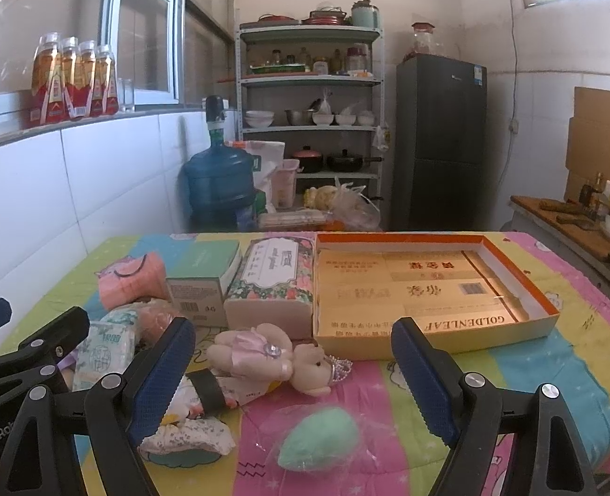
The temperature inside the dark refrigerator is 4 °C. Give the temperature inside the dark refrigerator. The temperature inside the dark refrigerator is 4 °C.
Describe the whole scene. A table with a colourful cloth holds a plush toy, several boxes, a wrapped green object and other packaged items. Behind it are a metal shelf with pots and bowls, a dark refrigerator and a large blue water bottle. Dark gripper parts are visible at the lower edges of the photo.
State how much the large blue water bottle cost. The photo can't show what the blue water bottle cost.
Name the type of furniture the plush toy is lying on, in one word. Table
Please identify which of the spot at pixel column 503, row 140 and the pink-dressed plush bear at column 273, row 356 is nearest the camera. pink-dressed plush bear at column 273, row 356
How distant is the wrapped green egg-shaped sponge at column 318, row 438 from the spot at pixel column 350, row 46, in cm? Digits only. 241.2
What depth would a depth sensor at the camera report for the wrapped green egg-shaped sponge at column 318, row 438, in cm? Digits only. 15.7
